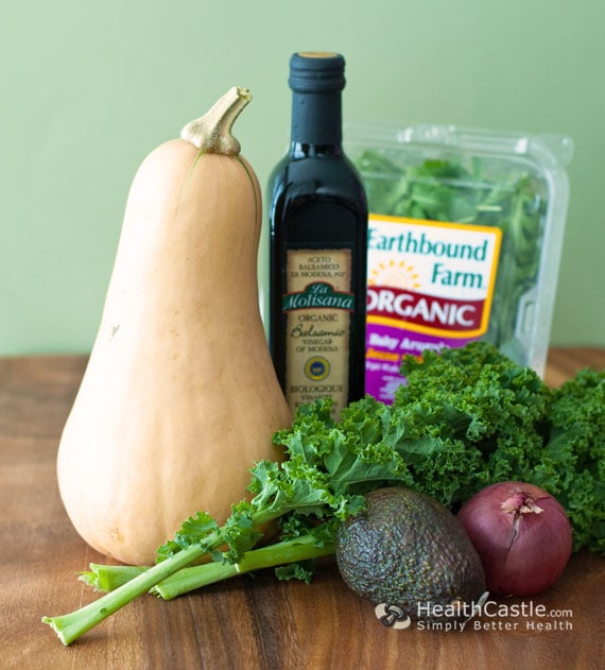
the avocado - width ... 64 mm
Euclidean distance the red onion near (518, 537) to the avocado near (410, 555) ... 73 mm
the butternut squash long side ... 274 mm
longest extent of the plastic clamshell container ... 212 mm
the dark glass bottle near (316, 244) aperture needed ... 58 mm
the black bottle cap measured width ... 32 mm
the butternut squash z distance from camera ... 835 mm
